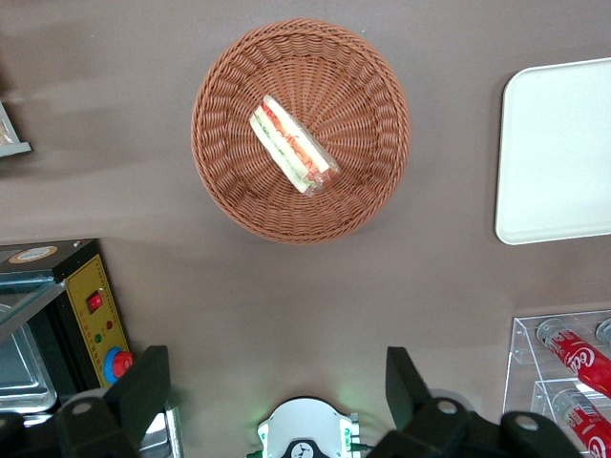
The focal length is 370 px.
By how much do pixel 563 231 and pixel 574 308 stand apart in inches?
6.19

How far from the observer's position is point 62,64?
1.673 ft

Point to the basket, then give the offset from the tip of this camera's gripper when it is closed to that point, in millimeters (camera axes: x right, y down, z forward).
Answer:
(371, 181), offset (105, -129, 376)

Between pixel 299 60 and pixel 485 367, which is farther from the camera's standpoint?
pixel 485 367

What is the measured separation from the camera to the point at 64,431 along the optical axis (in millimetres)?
95

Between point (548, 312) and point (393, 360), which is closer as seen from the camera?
point (393, 360)

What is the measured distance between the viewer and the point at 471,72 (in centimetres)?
51.5

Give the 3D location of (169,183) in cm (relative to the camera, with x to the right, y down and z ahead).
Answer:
(-21.4, -7.8, 57.0)

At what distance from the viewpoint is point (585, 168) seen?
56.3 cm

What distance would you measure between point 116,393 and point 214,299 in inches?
21.35

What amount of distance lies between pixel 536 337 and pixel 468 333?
0.123m

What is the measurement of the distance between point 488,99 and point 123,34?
1.688 feet

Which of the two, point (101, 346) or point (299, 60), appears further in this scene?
point (101, 346)

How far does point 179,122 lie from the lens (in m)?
0.538

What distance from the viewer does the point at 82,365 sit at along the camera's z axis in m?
0.544

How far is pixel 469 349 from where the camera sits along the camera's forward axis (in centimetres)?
68.2

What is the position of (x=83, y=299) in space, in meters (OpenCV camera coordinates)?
(-0.334, 0.097, 0.547)

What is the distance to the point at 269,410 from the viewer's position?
73.3 centimetres
